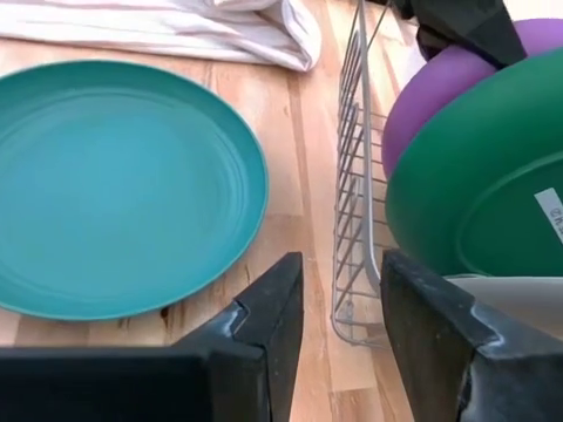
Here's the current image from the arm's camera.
Measured from the camera, the surface at (164, 56) is 18.5 inches away.
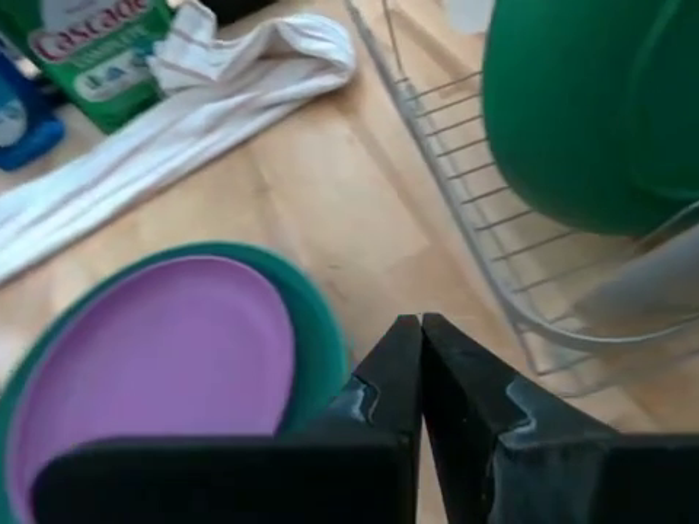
Measured from the camera, the surface at (227, 335) is 13.5 inches away.
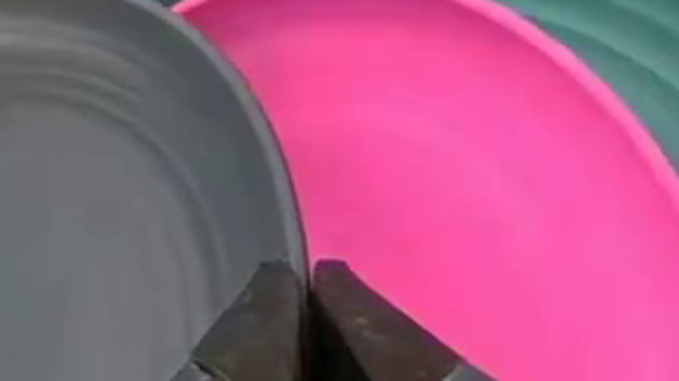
Measured from the camera, the surface at (567, 309) is 6.6 inches away.
